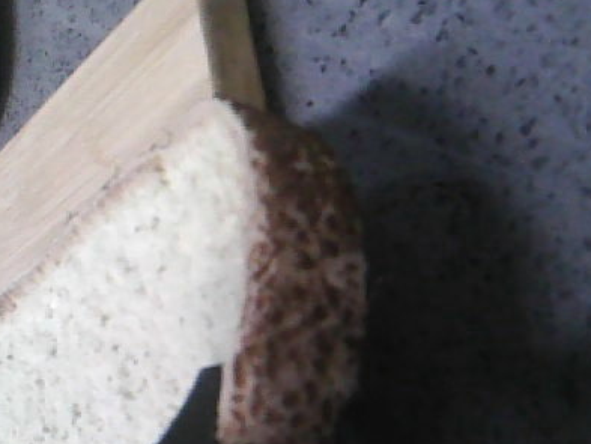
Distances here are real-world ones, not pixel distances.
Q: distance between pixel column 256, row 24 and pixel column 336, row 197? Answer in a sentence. My estimate is 102 mm.
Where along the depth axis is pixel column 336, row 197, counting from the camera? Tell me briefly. Looks like 98 mm.
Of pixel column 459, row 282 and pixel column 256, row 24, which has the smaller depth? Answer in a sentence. I'd say pixel column 459, row 282.
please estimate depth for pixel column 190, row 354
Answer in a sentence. The camera is 129 mm from pixel column 190, row 354.
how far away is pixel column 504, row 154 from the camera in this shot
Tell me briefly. 131 mm.
